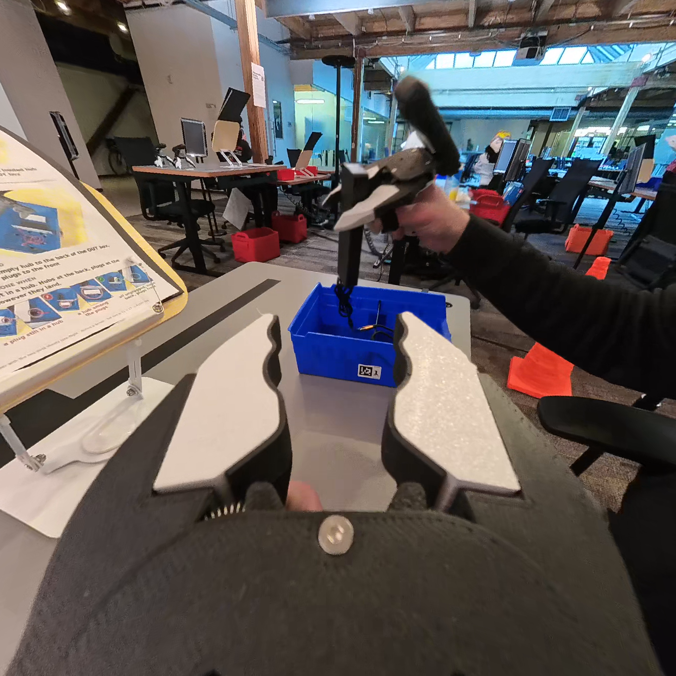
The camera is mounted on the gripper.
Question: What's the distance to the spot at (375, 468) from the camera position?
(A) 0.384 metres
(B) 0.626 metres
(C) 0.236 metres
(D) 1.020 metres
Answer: A

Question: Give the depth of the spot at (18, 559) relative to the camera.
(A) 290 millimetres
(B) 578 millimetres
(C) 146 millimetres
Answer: A

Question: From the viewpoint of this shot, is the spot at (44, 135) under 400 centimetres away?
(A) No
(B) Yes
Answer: A

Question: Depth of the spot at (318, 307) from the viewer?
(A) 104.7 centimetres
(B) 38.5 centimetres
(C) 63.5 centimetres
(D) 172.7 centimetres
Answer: C

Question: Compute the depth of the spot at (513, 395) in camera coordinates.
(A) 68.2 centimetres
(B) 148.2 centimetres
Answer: B

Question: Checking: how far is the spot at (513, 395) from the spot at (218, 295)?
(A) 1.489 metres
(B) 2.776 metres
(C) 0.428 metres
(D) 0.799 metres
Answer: A

